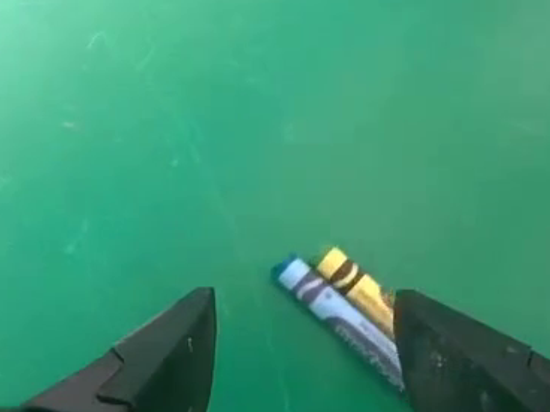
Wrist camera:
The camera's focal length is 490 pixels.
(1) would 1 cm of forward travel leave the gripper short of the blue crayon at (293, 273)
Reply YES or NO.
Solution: YES
